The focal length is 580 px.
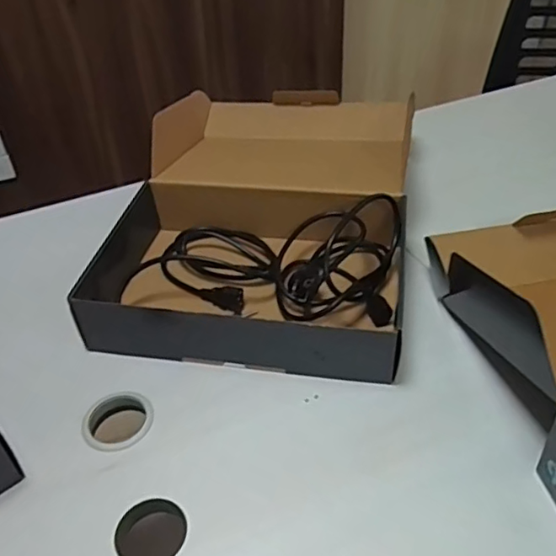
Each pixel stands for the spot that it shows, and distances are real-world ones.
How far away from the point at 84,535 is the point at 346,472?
0.227m

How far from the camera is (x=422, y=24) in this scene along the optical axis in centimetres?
194.5

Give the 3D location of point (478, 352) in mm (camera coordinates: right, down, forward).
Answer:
(208, 78, 599)

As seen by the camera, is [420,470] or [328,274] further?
[328,274]

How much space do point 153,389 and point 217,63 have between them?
121.2 cm

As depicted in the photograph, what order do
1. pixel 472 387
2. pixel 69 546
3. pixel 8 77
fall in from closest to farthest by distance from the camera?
pixel 69 546 < pixel 472 387 < pixel 8 77

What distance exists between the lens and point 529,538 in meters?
0.454

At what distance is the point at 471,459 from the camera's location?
0.512 m

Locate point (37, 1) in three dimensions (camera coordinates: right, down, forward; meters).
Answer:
(-0.565, -0.651, 1.354)

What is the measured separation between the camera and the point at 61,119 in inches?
62.44

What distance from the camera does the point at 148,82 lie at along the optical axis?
59.75 inches

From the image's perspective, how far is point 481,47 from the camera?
209.4 cm

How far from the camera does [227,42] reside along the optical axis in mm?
1551

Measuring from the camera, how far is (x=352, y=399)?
56.9 cm

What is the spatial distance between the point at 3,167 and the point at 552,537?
1.651 metres

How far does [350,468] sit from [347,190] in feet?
1.129

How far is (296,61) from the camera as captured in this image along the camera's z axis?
5.393 ft

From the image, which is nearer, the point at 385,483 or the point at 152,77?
the point at 385,483

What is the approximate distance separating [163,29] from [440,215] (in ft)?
3.297

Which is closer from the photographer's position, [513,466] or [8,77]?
[513,466]

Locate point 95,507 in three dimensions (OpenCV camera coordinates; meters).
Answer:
(-0.157, 0.198, 0.497)

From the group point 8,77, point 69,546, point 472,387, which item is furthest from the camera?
point 8,77

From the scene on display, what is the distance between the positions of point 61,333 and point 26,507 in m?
0.197
